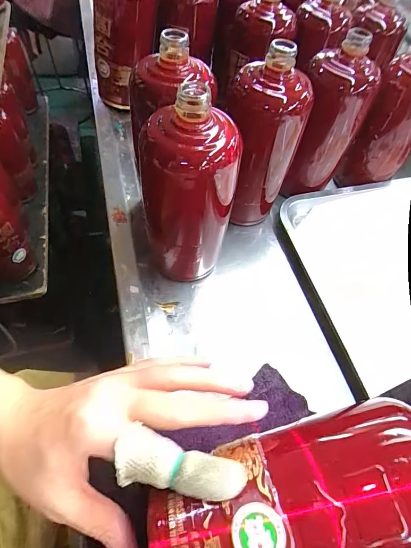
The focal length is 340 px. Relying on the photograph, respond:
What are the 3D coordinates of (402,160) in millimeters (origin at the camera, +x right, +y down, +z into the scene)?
(265, -153, 460)

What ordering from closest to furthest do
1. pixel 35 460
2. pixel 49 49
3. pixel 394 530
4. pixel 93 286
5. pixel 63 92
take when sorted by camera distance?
1. pixel 394 530
2. pixel 35 460
3. pixel 93 286
4. pixel 49 49
5. pixel 63 92

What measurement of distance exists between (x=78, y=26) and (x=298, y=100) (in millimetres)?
1326

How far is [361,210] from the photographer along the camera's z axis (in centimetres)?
47.0

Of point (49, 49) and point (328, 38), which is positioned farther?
point (49, 49)

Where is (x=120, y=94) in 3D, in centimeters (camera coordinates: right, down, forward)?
(-13.2, -28.0, 53.3)

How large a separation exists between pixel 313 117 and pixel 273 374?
29.4 centimetres

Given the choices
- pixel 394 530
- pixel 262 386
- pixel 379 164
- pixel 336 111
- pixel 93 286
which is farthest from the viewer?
pixel 93 286

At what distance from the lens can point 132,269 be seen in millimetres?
381

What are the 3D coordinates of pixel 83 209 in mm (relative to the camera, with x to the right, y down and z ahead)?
(-440, -233, 1230)

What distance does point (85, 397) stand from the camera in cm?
21.1

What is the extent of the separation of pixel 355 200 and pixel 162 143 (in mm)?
312

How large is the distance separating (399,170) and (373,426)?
39.7cm

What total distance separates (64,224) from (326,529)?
4.092ft

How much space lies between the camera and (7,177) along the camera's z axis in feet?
1.953

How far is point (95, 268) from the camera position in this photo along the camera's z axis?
4.246ft

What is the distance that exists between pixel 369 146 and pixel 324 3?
0.213 metres

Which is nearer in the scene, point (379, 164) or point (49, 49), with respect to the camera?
point (379, 164)

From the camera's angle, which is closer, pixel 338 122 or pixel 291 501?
pixel 291 501

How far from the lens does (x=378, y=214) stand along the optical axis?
479 millimetres

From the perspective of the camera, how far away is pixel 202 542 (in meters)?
0.166

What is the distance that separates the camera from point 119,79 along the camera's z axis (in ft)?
1.685

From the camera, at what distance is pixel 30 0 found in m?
1.246
